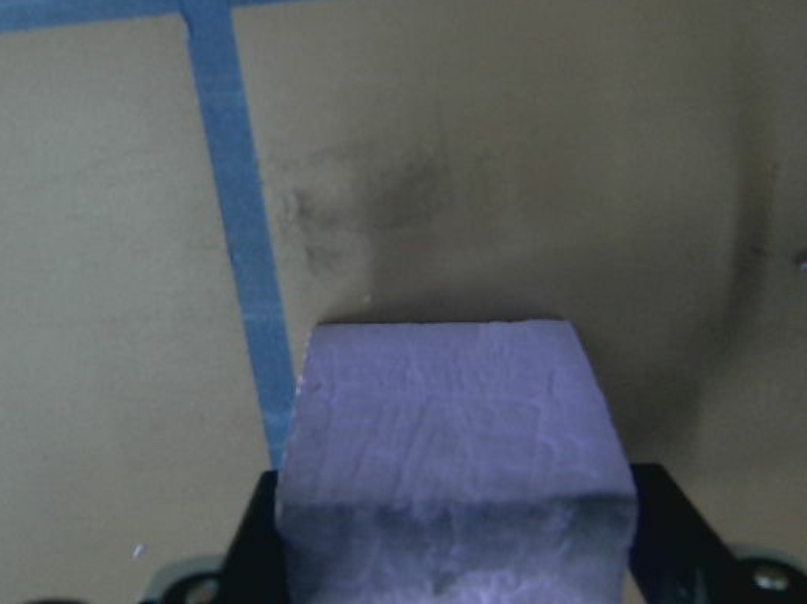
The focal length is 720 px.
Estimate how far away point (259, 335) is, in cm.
17.3
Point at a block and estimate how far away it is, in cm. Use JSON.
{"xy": [452, 456], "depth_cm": 12.3}
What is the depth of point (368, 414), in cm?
13.5
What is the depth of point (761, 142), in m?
0.151
